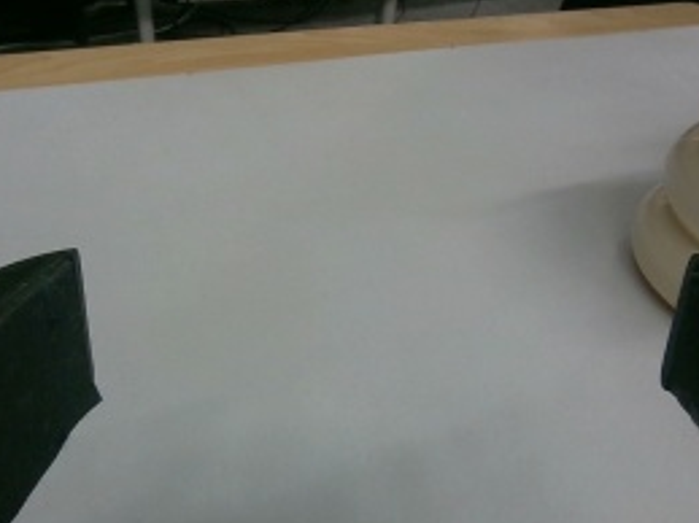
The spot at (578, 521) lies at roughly 18.4 cm from the camera.
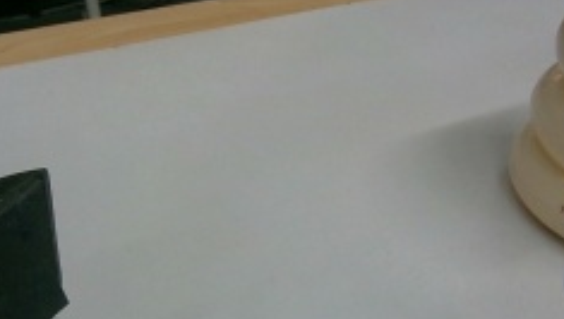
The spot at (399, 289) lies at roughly 22.4 cm from the camera.
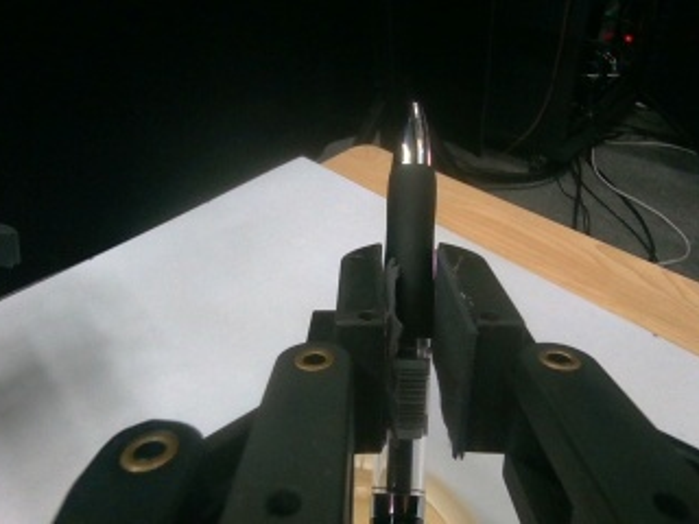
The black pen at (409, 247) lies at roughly 9.8 cm from the camera.
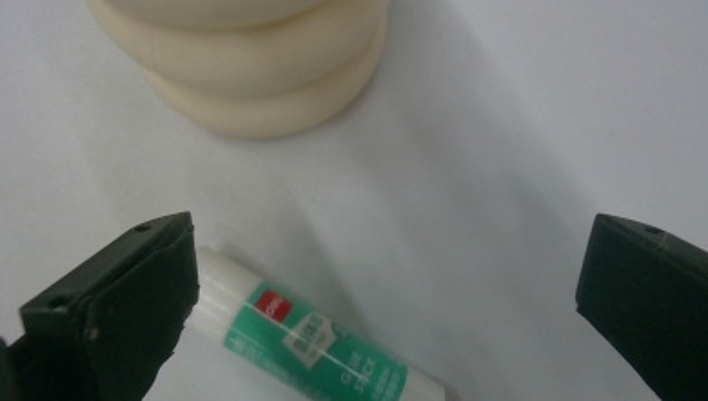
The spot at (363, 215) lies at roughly 16.0 cm from the camera.
